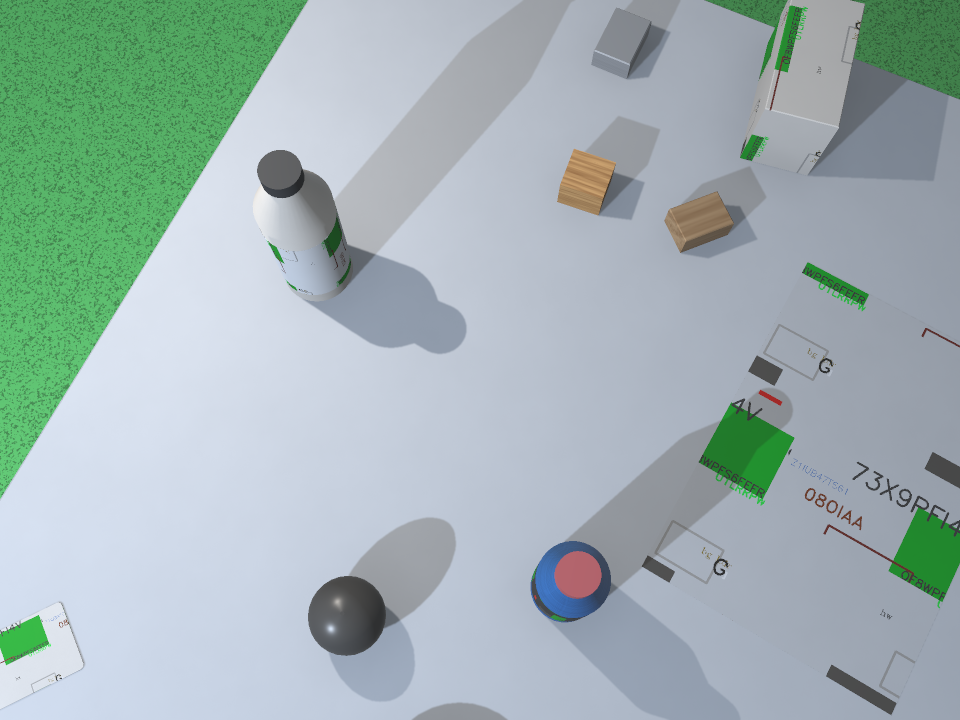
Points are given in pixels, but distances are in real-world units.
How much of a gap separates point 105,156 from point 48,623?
3.345ft

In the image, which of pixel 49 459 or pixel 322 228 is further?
pixel 49 459

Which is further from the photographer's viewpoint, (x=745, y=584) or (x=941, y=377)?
(x=941, y=377)

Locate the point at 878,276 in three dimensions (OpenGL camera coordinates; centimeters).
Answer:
(33.7, 7.1, -84.0)

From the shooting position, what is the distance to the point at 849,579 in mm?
765

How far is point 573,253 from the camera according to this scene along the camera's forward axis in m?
0.846

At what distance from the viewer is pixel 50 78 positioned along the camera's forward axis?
162.7 centimetres

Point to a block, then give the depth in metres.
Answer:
(698,221), 0.828 metres

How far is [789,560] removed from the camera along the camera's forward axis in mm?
770

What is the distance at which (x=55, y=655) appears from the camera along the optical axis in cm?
74.6

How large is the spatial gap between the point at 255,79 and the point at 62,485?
101.1 centimetres

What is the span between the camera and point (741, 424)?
2.630ft

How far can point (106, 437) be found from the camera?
0.797 m

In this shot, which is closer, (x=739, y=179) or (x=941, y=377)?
(x=941, y=377)

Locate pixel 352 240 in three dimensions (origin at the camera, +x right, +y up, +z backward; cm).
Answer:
(-10.9, 10.2, -84.9)

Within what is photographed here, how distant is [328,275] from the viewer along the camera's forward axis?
790 mm

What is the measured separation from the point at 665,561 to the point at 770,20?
3.944ft

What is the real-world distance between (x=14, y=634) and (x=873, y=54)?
1.522m
